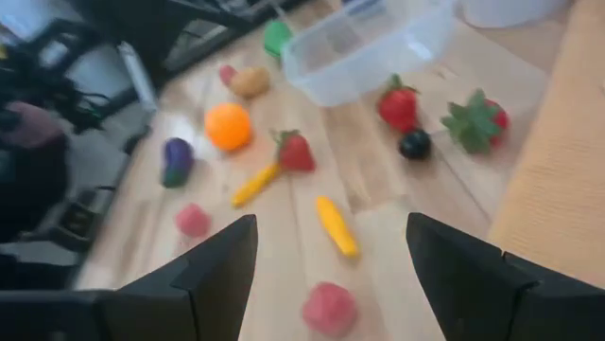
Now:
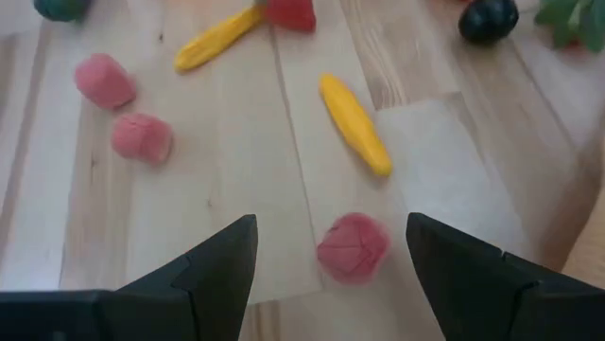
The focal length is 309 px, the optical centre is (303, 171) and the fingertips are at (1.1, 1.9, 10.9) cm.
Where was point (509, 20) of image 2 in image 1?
[426, 142]
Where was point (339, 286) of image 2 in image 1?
[321, 339]
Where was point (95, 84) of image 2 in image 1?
[186, 223]
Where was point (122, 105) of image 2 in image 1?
[202, 233]
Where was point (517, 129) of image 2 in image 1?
[448, 213]
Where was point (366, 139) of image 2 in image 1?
[339, 235]
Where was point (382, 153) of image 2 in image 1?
[349, 243]
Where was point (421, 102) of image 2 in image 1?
[381, 205]
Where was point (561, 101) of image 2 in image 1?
[477, 190]
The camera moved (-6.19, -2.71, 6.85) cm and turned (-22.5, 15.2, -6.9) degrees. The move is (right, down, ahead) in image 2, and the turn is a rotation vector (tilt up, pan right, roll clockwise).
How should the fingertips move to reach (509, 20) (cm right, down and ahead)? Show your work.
Same point in image 1: (426, 142)
Lens distortion: small
Without the rotation = (426, 142) rotated by (22.5, -15.2, 6.9) degrees = (356, 26)
Shift in x = 356 - 509 = -153 px
Pixels from centre = 356 - 303 = 53 px
Depth = (focal length × move right - pixels from centre × move ahead) / shift = (309 × (-6.19) - 53 × 6.85) / (-153) = (-1912.71 - 363.05) / (-153) = -2275.76 / (-153) = 14.9 cm
Right of the camera ≈ 10.1 cm
Down from the camera ≈ -7.3 cm
Offset = (right, down, depth) - fingertips = (10.1, -7.3, 14.9) - (1.1, 1.9, 10.9) = (9.0, -9.2, 4.0) cm
Would the fingertips close on that exact spot? no
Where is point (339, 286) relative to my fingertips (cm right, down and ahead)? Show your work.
Same point in image 1: (321, 339)
Lens distortion: small
Without the rotation = (321, 339) rotated by (22.5, -15.2, 6.9) degrees = (228, 202)
Shift in x = 228 - 339 = -111 px
Pixels from centre = 228 - 303 = -75 px
Depth = (focal length × move right - pixels from centre × move ahead) / shift = (309 × (-6.19) - (-75) × 6.85) / (-111) = (-1912.71 - (-513.75)) / (-111) = -1398.96 / (-111) = 12.6 cm
Right of the camera = (x - centre x) × depth / focal length = (339 - 303) × 12.6 / 309 = 1.5 cm
Down from the camera = (y - centre y) × depth / focal length = (286 - 171) × 12.6 / 309 = 4.7 cm
Offset = (right, down, depth) - fingertips = (1.5, 4.7, 12.6) - (1.1, 1.9, 10.9) = (0.4, 2.8, 1.7) cm
Would the fingertips close on that exact spot? no
